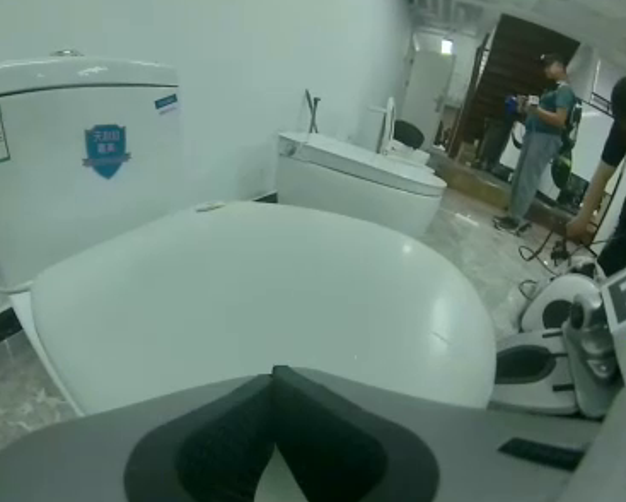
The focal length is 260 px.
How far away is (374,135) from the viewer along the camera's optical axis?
5.640 ft

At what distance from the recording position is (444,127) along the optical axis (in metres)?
4.559

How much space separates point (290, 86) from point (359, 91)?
4.180 ft

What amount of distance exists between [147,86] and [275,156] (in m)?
1.145

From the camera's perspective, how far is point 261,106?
3.654ft

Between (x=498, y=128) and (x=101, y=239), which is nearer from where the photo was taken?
(x=101, y=239)

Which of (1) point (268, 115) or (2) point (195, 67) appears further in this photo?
(1) point (268, 115)

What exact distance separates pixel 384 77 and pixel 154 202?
3417 mm

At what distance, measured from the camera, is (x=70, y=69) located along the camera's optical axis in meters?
0.176

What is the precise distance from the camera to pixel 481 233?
212.1 centimetres

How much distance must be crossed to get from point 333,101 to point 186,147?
1382mm

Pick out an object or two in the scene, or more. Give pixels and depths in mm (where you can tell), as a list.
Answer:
- lowered white toilet lid [266,292]
- cistern [69,163]: 216 mm

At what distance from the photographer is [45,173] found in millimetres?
193

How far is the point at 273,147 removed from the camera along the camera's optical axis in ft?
4.415

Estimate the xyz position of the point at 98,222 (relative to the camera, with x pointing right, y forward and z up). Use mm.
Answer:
(-290, 276, 39)

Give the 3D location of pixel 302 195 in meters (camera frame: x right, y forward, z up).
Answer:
(-0.038, 1.014, 0.221)

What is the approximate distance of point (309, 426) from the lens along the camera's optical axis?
0.082 meters

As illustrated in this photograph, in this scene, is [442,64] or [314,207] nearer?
[314,207]
